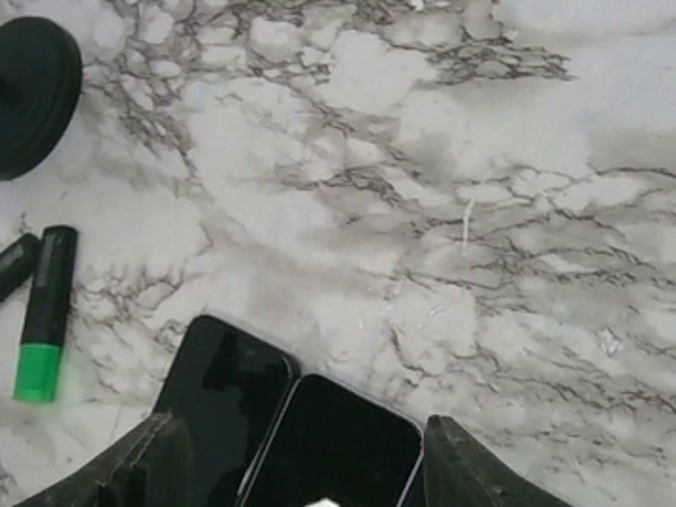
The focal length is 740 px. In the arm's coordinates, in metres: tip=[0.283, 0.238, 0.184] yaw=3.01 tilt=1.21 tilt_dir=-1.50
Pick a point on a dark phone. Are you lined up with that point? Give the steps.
Dark phone: at (336, 472)
Going straight down, the gripper lands at: (519, 490)
Gap right in the picture ≈ -0.076 m
Gap up in the picture ≈ 0.012 m
Picture right, in the arm's axes = (cos(yaw), sin(yaw)) = (cos(3.01), sin(3.01)) = (-0.991, 0.131)
Picture up, in the arm's axes = (-sin(yaw), cos(yaw)) = (-0.131, -0.991)
Move = gap right * picture right + gap up * picture up = -0.076 * (-0.991, 0.131) + 0.012 * (-0.131, -0.991) = (0.074, -0.022) m
Goal = tip + move = (0.283, 0.238) + (0.074, -0.022) = (0.357, 0.216) m
Length of the move = sqrt(0.074^2 + (-0.022)^2) = 0.077 m
Lined up (within 0.02 m)? 0.077 >= 0.02, so no
